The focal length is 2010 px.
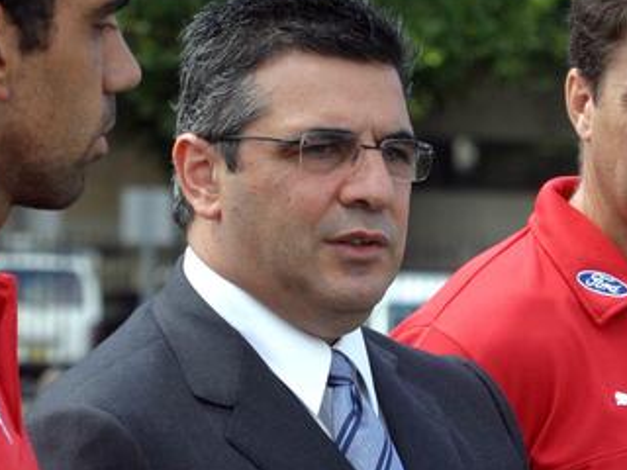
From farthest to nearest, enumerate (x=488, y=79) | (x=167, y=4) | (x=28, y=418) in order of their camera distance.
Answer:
1. (x=488, y=79)
2. (x=167, y=4)
3. (x=28, y=418)

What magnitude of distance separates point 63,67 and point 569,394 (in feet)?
4.93

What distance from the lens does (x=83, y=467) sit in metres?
2.66

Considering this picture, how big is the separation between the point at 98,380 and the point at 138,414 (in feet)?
0.34

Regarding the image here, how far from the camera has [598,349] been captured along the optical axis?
3585 millimetres

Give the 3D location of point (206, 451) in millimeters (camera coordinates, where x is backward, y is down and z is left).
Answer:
(-2785, 301, 148)

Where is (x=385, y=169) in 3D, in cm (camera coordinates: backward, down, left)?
(-300, -10, -11)

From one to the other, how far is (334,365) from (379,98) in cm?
41

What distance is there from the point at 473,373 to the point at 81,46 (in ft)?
4.10

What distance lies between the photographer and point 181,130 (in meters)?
3.14

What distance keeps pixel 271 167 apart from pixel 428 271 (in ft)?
47.8

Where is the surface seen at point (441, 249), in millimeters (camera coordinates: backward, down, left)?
(-18776, 137, -1198)

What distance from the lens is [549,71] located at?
10057 millimetres

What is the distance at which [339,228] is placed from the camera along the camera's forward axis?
2.95m

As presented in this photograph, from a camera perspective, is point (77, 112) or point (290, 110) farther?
point (290, 110)

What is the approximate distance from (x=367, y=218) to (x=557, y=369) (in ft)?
2.28

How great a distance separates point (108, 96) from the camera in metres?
2.40

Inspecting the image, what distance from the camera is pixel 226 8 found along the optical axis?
10.3 ft

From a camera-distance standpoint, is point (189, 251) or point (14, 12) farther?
point (189, 251)

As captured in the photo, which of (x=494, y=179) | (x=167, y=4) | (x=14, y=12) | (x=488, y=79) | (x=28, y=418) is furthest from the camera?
(x=494, y=179)

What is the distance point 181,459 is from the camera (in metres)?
2.74

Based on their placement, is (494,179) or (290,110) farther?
(494,179)

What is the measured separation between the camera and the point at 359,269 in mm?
2957
